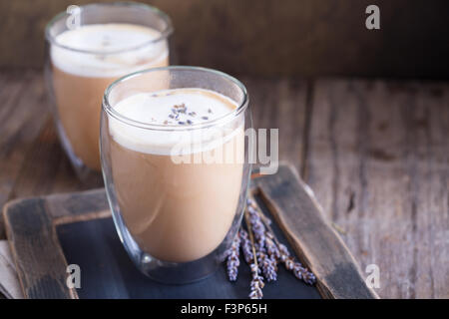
sensor-to-double-walled glass located at (176, 174) distance	54.4 cm.
distance from the lavender sprig located at (254, 266) to pixel (145, 172)	8.8 cm.
the lavender sprig located at (254, 266) range from camera	57.3 cm.
depth at pixel (230, 193)	57.3 cm.
the double-walled glass located at (176, 174) to pixel (42, 254) straight line	10.7 cm.
straight-line distance pixel (289, 212) to pixel (230, 193)	6.2 cm.
